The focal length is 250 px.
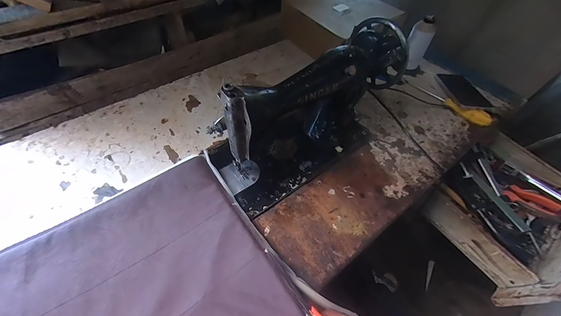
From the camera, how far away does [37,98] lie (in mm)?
539

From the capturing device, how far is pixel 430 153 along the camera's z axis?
1.751 ft

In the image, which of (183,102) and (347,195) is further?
(183,102)

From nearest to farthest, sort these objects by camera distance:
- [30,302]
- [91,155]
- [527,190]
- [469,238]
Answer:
1. [30,302]
2. [91,155]
3. [469,238]
4. [527,190]

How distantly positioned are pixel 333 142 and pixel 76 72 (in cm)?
62.9

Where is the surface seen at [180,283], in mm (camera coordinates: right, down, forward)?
(-144, 179, 351)

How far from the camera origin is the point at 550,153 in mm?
1158

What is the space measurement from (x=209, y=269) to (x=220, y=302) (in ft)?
0.158

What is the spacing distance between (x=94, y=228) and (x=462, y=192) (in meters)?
0.750

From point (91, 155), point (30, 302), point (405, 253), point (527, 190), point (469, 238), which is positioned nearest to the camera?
point (30, 302)

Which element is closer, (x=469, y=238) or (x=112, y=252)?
(x=112, y=252)

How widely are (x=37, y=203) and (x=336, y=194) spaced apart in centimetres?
52.8

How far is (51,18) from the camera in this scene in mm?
477

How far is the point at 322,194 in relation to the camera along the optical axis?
46.2 centimetres

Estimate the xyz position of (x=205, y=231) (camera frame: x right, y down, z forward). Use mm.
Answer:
(-121, 118, 397)

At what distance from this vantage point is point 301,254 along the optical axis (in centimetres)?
39.4

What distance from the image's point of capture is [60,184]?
1.462 ft

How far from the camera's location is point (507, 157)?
26.54 inches

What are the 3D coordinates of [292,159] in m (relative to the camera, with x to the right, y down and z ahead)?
(0.024, 0.003, 0.504)

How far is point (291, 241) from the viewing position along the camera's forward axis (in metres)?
0.406

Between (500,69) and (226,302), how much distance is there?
1.077 m

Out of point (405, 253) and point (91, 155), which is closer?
point (91, 155)

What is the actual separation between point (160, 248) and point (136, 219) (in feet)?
0.221
